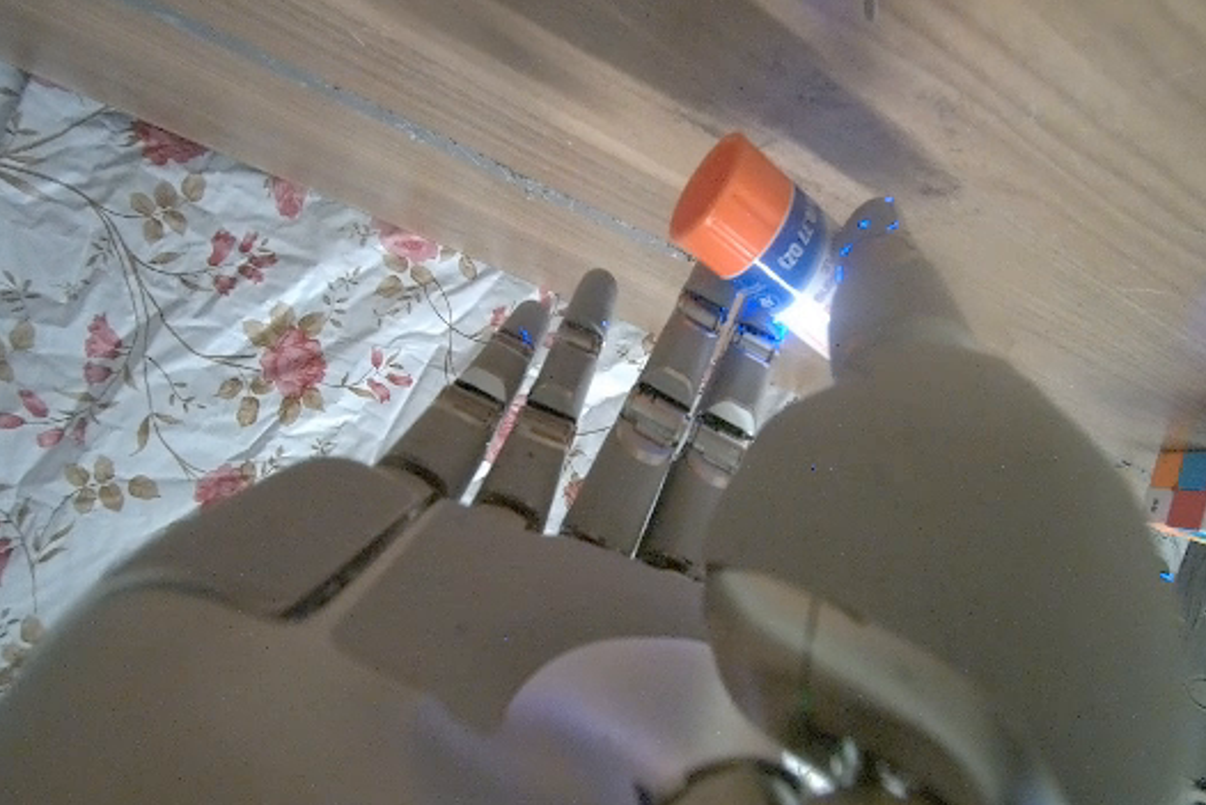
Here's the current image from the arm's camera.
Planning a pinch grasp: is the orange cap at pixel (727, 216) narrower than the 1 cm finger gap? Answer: Nope
